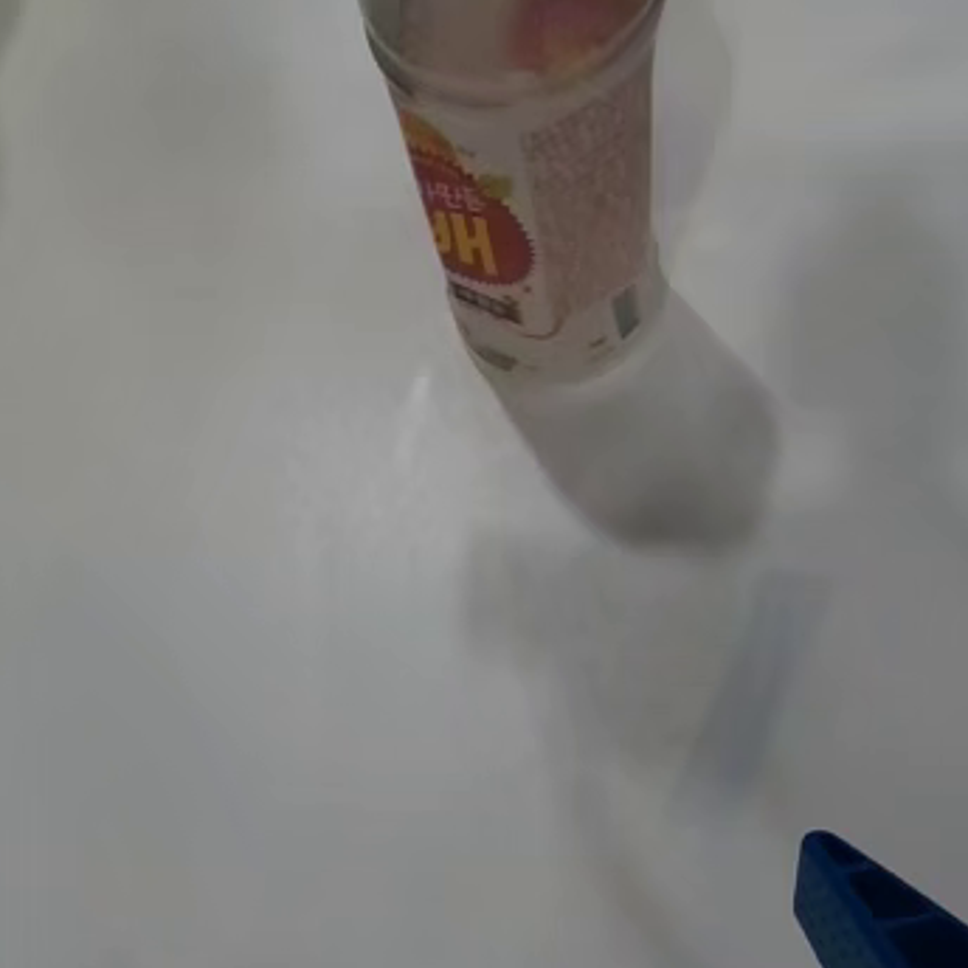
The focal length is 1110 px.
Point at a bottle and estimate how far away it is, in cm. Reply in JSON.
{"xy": [513, 77], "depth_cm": 23.1}
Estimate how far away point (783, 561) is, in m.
0.335
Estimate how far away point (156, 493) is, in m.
0.386
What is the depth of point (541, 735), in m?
0.334
